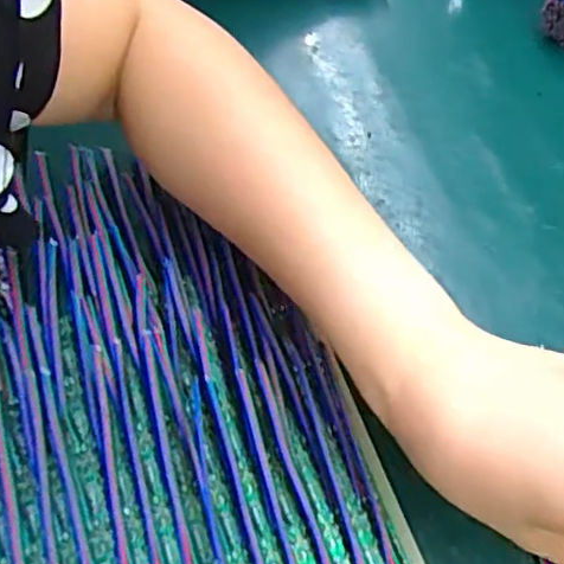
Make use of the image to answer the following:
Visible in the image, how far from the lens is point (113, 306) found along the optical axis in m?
0.34

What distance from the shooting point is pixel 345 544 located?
0.29 meters

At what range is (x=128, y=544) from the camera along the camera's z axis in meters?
0.29

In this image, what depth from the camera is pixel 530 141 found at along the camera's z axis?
38.9cm

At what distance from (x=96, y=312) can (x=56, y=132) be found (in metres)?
0.11

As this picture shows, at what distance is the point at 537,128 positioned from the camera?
1.295 feet

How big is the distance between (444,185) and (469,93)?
0.08m

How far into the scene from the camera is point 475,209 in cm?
36.8

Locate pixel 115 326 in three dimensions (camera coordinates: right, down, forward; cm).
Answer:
(-7.7, 1.9, 33.9)

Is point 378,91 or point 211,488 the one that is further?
point 378,91

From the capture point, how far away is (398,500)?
0.967 feet

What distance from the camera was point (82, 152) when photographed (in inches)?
15.35

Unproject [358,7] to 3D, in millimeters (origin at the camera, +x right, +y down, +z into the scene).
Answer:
(55, -199, 477)

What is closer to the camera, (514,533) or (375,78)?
(514,533)

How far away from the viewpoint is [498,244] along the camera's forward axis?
0.36 metres

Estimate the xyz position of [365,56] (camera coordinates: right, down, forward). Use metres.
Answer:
(0.055, -0.150, 0.440)

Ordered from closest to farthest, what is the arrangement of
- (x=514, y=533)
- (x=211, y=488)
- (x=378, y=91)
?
(x=514, y=533) → (x=211, y=488) → (x=378, y=91)

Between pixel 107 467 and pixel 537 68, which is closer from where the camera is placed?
pixel 107 467

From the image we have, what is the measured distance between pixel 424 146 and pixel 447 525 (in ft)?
0.68

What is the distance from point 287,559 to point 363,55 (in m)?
0.30

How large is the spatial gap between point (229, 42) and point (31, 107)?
3.66 inches

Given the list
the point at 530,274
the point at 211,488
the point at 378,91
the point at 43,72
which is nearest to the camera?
the point at 43,72
